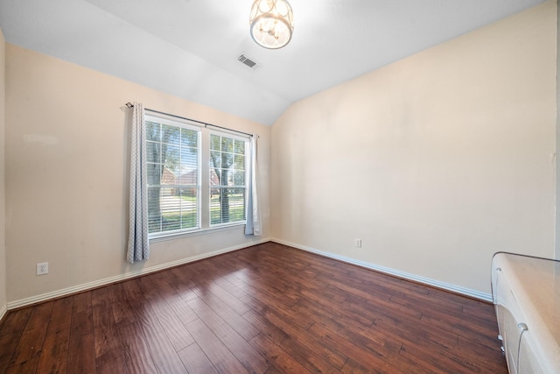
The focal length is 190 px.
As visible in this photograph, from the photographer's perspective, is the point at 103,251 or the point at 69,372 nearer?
the point at 69,372

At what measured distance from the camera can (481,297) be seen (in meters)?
1.99

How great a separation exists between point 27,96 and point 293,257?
3.67m

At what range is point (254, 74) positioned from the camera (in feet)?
9.44

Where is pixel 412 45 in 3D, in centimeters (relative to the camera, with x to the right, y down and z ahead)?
(156, -166, 227)

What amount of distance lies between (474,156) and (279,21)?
2.36 m

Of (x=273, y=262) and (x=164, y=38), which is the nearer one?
(x=164, y=38)

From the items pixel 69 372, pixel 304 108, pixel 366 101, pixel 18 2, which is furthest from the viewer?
pixel 304 108

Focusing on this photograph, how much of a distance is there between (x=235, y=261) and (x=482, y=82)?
12.3ft

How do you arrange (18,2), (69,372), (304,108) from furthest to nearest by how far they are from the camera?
(304,108), (18,2), (69,372)

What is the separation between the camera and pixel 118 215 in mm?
2400

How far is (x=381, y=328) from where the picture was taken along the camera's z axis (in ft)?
5.26

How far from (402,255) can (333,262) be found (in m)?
0.96

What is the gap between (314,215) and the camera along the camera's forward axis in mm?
3471

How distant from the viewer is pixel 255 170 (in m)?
3.79

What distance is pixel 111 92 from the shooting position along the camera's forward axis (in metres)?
2.35

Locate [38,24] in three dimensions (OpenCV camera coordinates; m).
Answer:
(-2.23, -1.49, 1.78)

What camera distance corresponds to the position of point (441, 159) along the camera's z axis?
2.23 meters

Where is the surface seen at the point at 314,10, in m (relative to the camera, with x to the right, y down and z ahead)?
(0.33, -1.68, 1.85)

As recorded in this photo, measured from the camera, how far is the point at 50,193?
78.9 inches

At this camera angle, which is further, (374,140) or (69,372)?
(374,140)

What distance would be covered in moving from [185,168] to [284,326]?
2.54m

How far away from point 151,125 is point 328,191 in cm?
285
